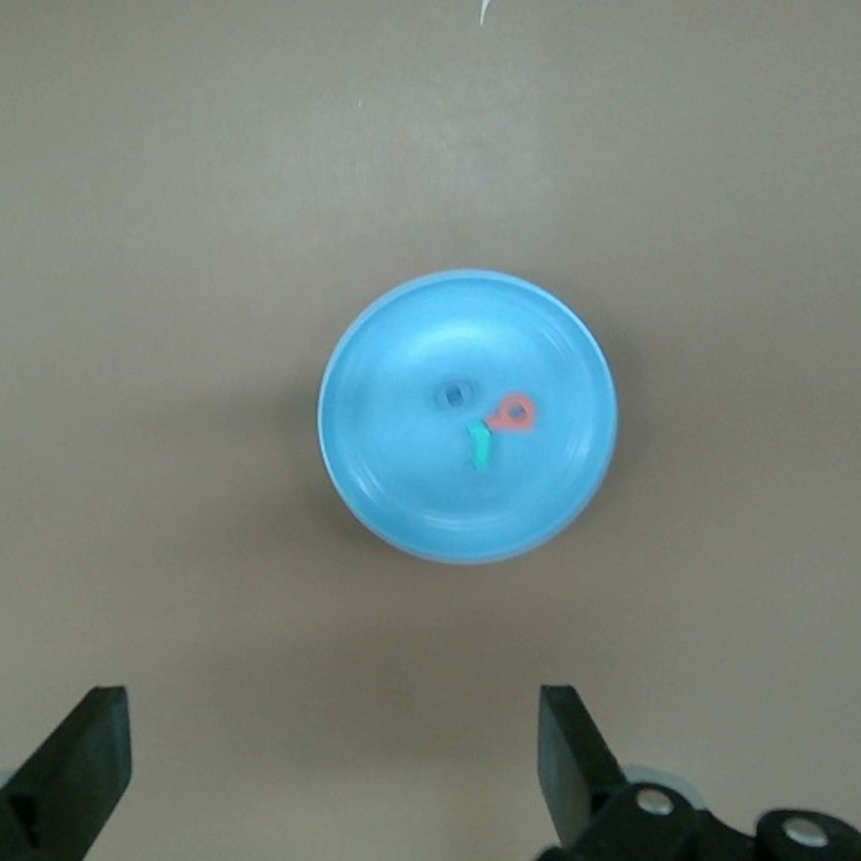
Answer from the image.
distance, fingertips to the blue plate seen at [411, 503] = 13.0 inches.
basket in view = No.
